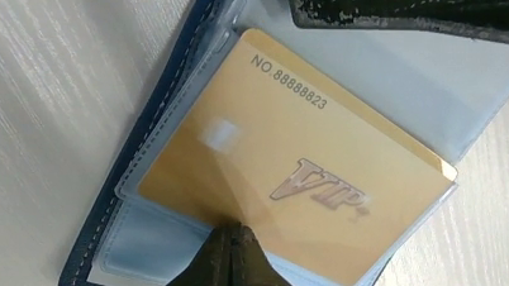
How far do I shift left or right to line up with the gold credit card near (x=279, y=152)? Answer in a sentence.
With respect to the gripper tips, the lateral displacement of the gold credit card near (x=279, y=152) is 1.3 cm to the right.
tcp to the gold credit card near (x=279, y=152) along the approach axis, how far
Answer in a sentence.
Looking down the gripper's axis, the fingertips are behind the gold credit card near (x=279, y=152) by 1.2 cm.
